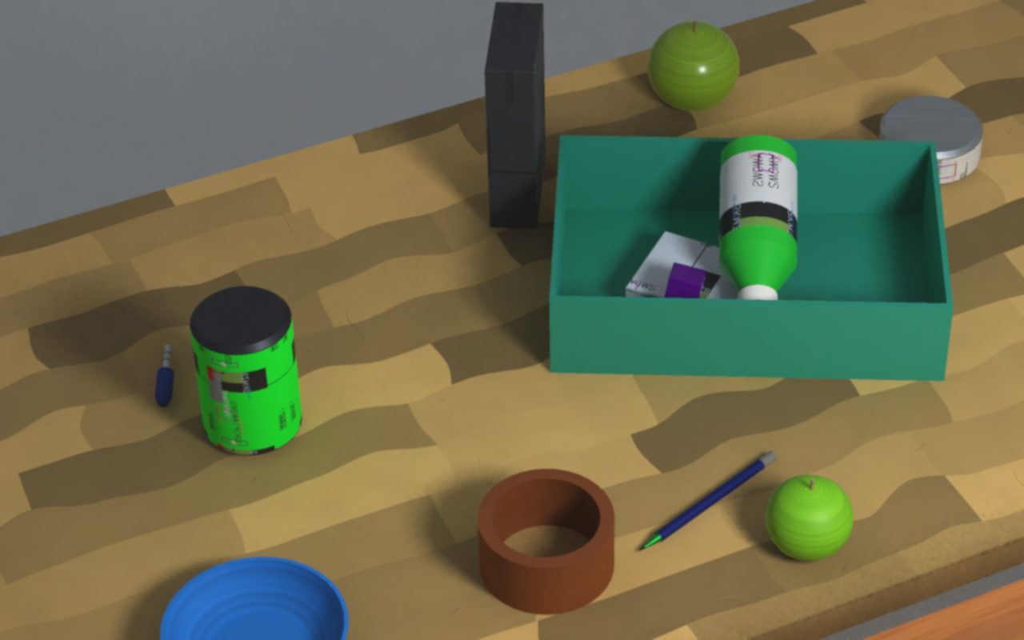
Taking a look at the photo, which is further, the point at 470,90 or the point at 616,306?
the point at 470,90

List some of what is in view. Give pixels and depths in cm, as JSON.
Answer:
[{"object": "plug", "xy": [165, 379], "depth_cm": 198.6}]

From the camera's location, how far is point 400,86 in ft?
10.94

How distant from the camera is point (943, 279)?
196.4cm

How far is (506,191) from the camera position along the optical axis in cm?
210.5

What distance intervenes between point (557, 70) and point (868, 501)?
5.057 ft

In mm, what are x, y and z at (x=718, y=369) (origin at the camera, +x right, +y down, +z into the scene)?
(157, 38, 1990)

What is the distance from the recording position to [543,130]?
215.7 centimetres

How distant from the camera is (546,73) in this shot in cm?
334.8

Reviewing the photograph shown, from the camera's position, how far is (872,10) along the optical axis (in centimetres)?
234.8

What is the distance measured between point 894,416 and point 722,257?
0.18 m

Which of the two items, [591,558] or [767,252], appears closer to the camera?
[591,558]

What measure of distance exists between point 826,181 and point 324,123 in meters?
1.27

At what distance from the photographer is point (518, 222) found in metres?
2.12

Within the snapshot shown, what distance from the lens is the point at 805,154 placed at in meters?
2.09

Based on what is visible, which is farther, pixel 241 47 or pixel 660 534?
pixel 241 47

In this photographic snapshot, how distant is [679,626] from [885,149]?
0.48m

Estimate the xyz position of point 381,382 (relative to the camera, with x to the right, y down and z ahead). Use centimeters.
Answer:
(-10.0, 4.8, 199.7)
